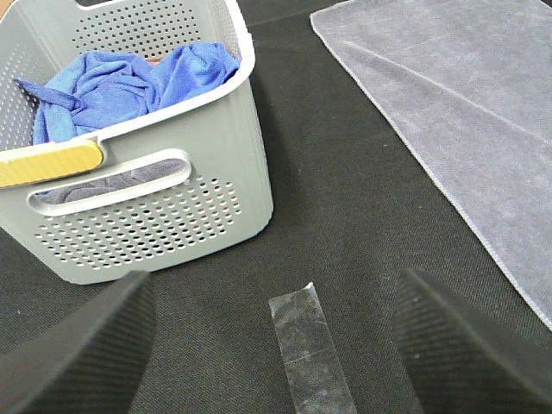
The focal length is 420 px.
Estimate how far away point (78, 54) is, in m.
0.60
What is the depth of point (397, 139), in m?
0.51
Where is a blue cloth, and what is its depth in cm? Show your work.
Position in the image: (104, 90)
Endpoints: (38, 109), (223, 47)
Span in the image = sqrt((223 - 38)**2 + (109 - 47)**2) = 195 px
Real span ~ 23.2 cm
Distance = focal length * real span / span in the image = 420 * 23.2 / 195 = 50.0 cm
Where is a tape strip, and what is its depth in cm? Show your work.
Position in the image: (316, 379)
Endpoints: (285, 364), (334, 348)
Span in the image = sqrt((334 - 285)**2 + (364 - 348)**2) = 52 px
Real span ~ 4.3 cm
Distance = focal length * real span / span in the image = 420 * 4.3 / 52 = 34.7 cm
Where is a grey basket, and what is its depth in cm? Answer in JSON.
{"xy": [175, 219], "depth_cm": 37.5}
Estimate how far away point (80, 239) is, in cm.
36.7
